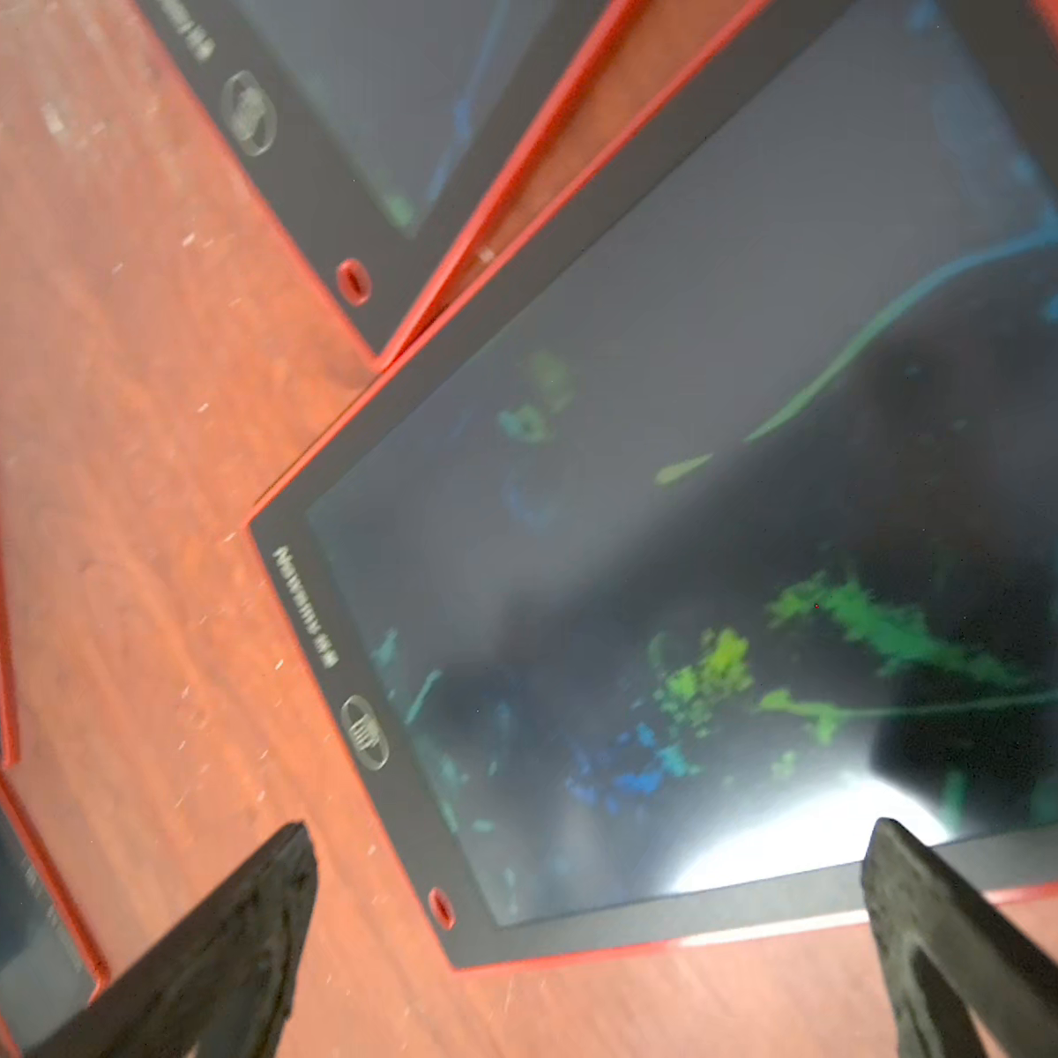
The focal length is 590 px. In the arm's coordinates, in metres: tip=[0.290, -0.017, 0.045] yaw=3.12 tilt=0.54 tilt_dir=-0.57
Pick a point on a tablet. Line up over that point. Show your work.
Tablet: pixel (836, 512)
Going straight down, the gripper lands at: (680, 747)
Offset right in the image ≈ 0.027 m
Offset up in the image ≈ 0.050 m
Image right, in the arm's axes = (cos(yaw), sin(yaw)) = (cos(3.12), sin(3.12)) = (-1.000, 0.022)
Image up, in the arm's axes = (-sin(yaw), cos(yaw)) = (-0.022, -1.000)
Move = offset right × image right + offset up × image up = 0.027 × (-1.000, 0.022) + 0.050 × (-0.022, -1.000) = (-0.028, -0.049) m
Goal = tip + move = (0.290, -0.017) + (-0.028, -0.049) = (0.262, -0.066) m
Length of the move = √((-0.028)² + (-0.049)²) = 0.056 m
Already lined up (within 0.02 m)? 0.056 ≥ 0.02, so no
